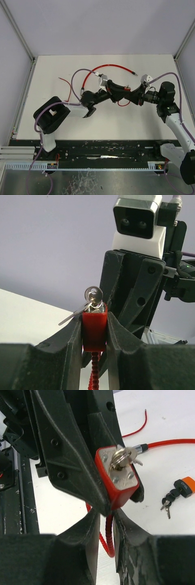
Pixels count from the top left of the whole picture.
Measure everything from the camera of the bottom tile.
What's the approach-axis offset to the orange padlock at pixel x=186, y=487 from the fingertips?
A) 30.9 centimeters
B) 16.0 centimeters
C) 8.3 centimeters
B
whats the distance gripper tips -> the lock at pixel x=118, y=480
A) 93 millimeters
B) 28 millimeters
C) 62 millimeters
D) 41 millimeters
C
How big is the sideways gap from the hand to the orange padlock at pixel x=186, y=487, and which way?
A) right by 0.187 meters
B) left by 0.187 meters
A
